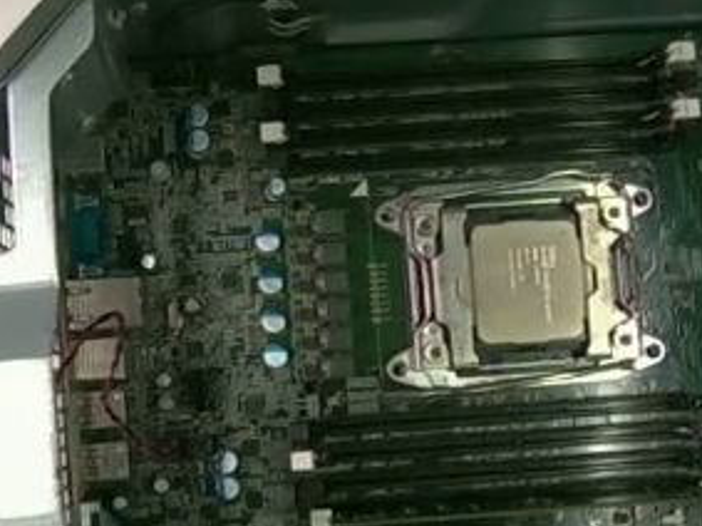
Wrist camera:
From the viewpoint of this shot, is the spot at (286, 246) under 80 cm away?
Yes.

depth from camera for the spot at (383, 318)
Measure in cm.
Around 36.2 cm.

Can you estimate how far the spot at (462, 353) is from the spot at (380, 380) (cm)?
Around 3.1 cm.

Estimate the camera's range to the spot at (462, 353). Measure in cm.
Around 36.0 cm.

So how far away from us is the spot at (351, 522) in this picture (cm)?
Around 35.1 cm.

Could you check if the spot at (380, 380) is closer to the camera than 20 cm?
No.

